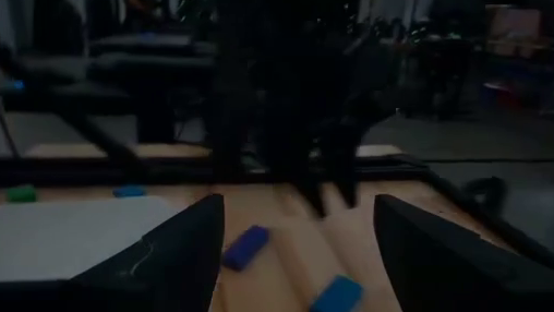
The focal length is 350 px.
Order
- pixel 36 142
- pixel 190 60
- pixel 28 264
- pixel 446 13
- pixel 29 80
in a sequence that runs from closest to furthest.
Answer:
pixel 28 264
pixel 29 80
pixel 36 142
pixel 190 60
pixel 446 13

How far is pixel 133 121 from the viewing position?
0.877 meters

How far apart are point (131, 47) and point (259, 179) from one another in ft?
1.793

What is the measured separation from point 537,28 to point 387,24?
1.804 meters

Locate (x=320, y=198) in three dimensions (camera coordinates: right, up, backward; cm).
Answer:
(3.5, -3.4, -29.0)

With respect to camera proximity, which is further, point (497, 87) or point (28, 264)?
point (497, 87)

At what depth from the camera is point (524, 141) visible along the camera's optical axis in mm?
3823

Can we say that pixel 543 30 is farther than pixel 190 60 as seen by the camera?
Yes

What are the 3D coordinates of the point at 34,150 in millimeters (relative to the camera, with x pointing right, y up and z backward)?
(-433, 11, -614)

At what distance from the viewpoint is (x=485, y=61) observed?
4.654 meters

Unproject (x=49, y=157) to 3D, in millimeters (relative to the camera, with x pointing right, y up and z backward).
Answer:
(-379, -3, -575)

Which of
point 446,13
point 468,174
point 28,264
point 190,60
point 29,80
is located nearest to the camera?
point 28,264

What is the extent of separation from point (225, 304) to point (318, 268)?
0.118 meters

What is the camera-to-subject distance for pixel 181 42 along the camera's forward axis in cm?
92.8

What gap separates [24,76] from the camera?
1.565 feet

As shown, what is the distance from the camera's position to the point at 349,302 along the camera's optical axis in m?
0.349

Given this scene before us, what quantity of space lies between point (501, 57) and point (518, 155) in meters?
1.856

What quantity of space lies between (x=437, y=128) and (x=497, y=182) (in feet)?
12.455

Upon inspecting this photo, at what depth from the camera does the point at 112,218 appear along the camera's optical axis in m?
0.347

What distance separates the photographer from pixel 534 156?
3413 millimetres

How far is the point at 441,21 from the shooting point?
172.12 inches

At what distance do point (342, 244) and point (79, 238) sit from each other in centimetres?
30.2

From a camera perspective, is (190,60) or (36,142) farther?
(190,60)
